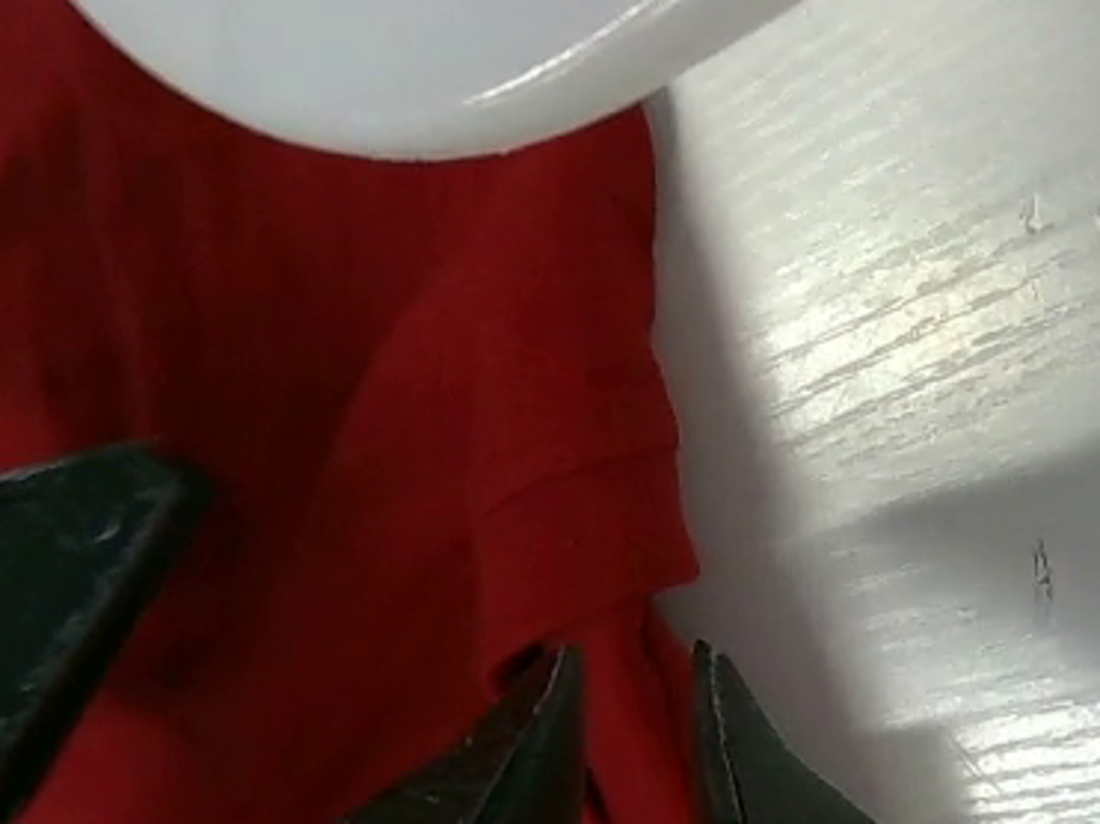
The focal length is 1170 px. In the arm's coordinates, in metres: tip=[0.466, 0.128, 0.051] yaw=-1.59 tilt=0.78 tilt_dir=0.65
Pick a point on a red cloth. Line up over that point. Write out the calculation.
Red cloth: pixel (31, 259)
Where the gripper would land: (765, 598)
Error right in the image ≈ -0.170 m
Error up in the image ≈ 0.047 m
Image right, in the arm's axes = (cos(yaw), sin(yaw)) = (cos(-1.59), sin(-1.59)) = (-0.019, -1.000)
Image up, in the arm's axes = (-sin(yaw), cos(yaw)) = (1.000, -0.019)
Move = error right * image right + error up * image up = -0.170 * (-0.019, -1.000) + 0.047 * (1.000, -0.019) = (0.050, 0.169) m
Target = tip + move = (0.466, 0.128) + (0.050, 0.169) = (0.516, 0.297) m
Distance to move = sqrt(0.050^2 + 0.169^2) = 0.176 m
Lined up already (within 0.02 m)? 0.176 >= 0.02, so no
